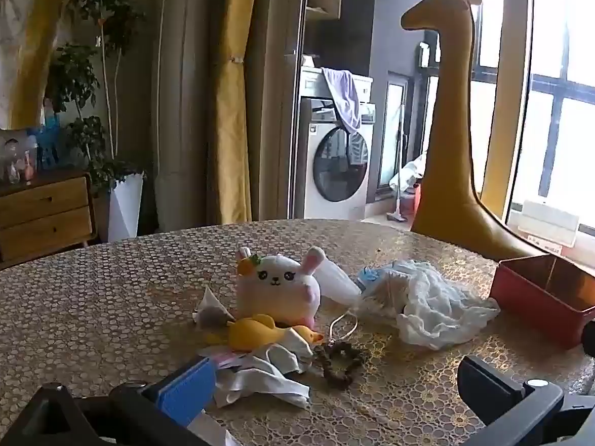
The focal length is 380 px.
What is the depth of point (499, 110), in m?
1.115
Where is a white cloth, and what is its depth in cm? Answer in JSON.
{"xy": [339, 81], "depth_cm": 203.9}
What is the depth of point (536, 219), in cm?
224.9
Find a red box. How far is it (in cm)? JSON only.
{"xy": [553, 305], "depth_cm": 48.8}
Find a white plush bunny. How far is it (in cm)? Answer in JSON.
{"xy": [277, 286], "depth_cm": 46.4}
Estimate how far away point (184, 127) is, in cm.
168.7
